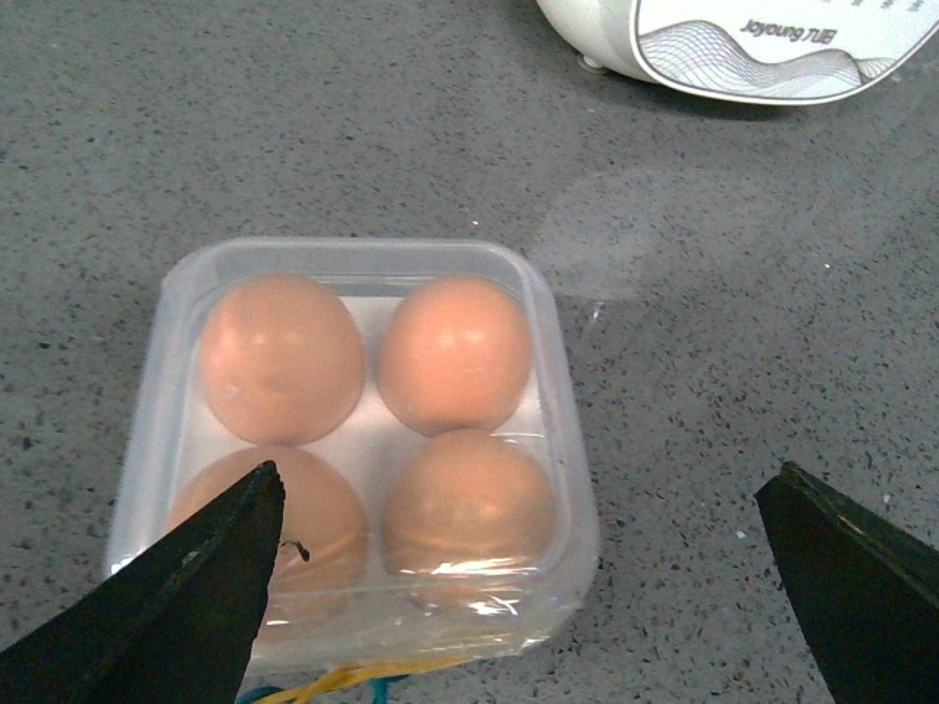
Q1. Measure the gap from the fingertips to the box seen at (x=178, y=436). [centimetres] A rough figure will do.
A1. 8 cm.

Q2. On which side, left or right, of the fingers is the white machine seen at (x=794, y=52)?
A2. Right.

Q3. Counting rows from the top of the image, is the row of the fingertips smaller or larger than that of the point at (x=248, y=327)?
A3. Larger.

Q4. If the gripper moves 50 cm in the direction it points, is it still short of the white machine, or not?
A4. No.

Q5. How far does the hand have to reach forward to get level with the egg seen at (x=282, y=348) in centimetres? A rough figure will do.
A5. 4 cm.

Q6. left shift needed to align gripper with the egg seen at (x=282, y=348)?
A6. Yes.

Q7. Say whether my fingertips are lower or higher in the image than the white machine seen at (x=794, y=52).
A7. Lower.

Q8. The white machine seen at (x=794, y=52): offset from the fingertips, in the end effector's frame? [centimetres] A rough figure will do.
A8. 14 cm to the right, 6 cm up, 21 cm forward.

